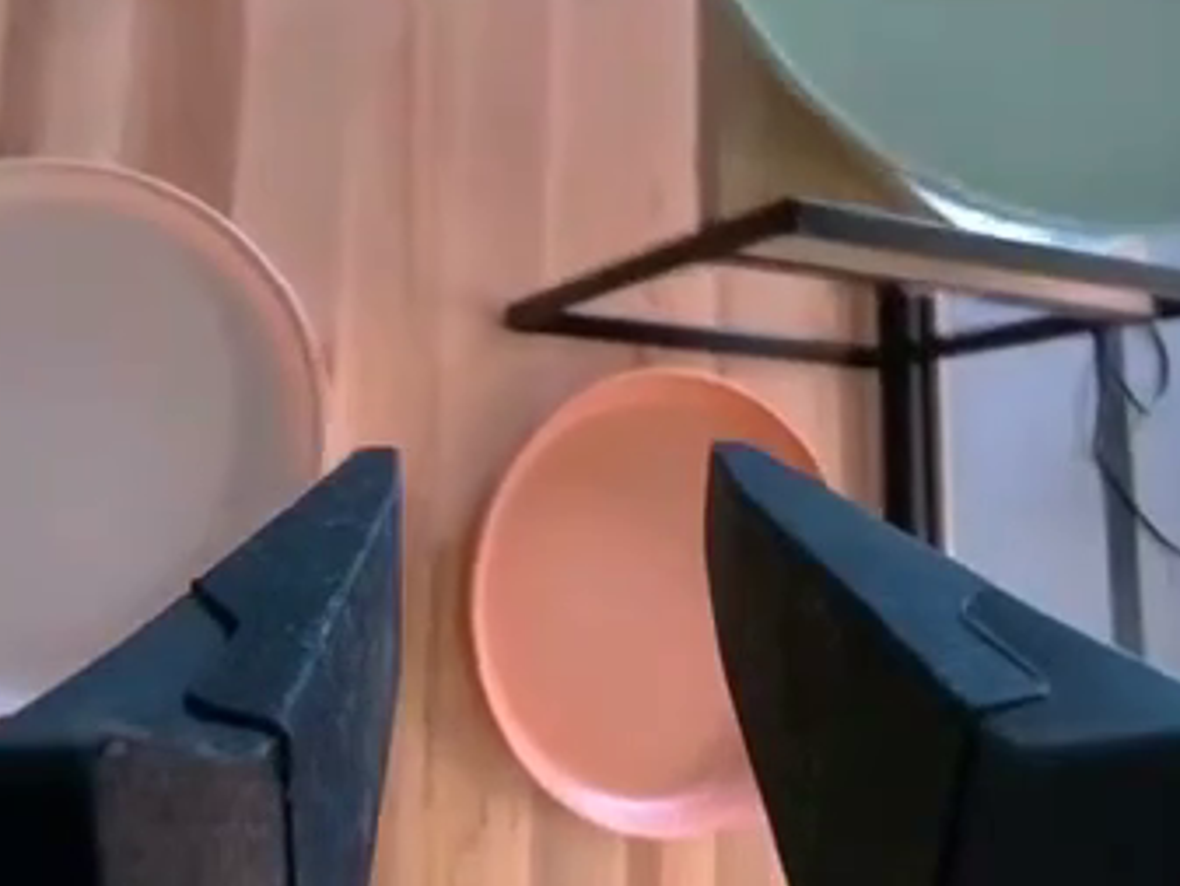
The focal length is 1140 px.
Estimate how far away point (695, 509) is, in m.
0.498
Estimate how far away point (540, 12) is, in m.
0.505
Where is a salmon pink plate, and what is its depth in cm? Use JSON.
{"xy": [618, 611], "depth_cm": 47.5}
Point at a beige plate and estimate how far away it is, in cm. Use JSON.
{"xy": [33, 439], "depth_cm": 39.1}
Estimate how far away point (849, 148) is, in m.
0.355
